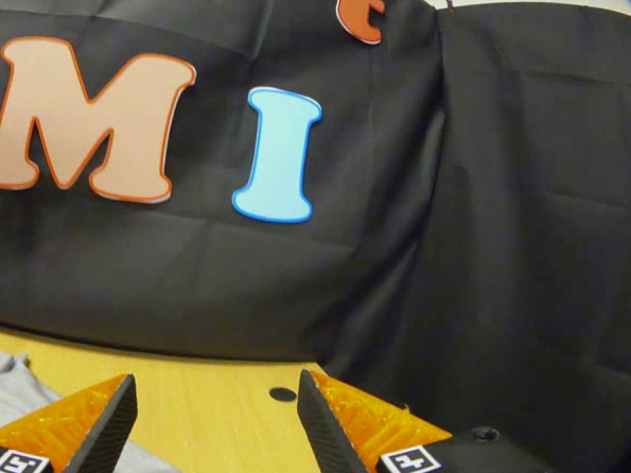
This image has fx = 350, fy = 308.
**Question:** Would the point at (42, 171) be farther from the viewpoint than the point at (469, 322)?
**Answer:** no

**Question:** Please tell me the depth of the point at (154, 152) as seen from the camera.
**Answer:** approx. 569 millimeters

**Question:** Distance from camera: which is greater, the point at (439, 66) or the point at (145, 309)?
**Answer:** the point at (439, 66)

